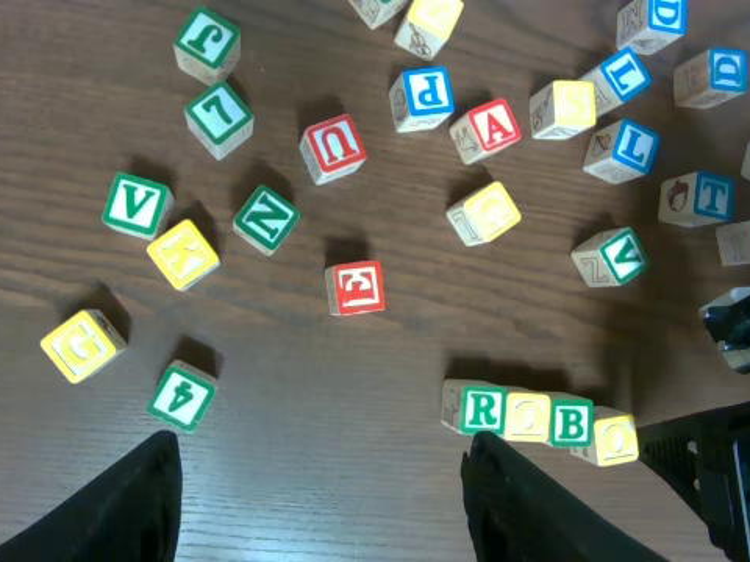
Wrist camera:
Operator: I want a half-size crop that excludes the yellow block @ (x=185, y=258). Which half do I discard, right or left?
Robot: Left.
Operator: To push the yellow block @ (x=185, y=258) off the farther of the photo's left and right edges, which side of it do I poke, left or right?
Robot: Left.
